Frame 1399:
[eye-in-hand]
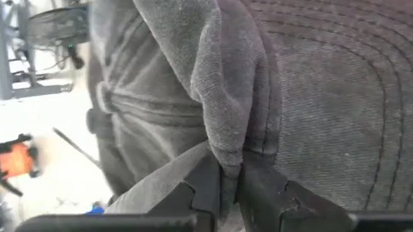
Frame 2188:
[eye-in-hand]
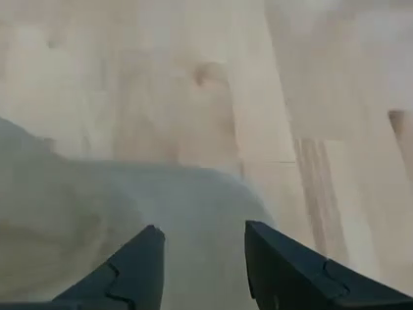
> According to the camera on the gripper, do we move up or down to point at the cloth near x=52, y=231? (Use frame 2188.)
Down.
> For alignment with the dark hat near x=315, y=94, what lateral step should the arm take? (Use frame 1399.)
35 mm to the right.
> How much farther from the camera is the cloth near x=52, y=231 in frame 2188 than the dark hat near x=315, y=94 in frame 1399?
114 mm.
